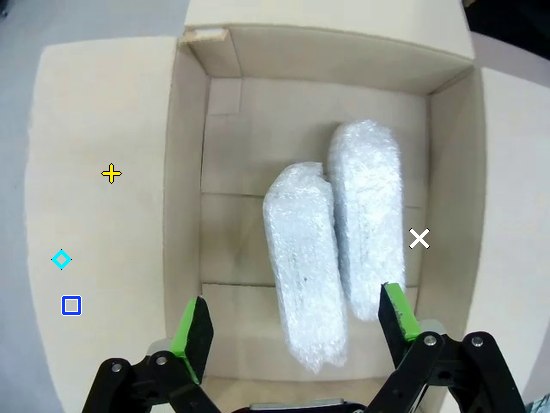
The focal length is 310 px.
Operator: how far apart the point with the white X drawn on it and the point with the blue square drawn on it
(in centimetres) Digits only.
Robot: 34.8
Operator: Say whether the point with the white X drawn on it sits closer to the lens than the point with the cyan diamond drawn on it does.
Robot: nope
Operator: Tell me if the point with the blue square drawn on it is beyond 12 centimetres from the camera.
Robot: yep
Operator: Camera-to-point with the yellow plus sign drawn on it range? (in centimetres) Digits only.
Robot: 20.4
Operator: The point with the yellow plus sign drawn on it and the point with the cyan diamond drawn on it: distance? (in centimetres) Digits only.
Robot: 8.1
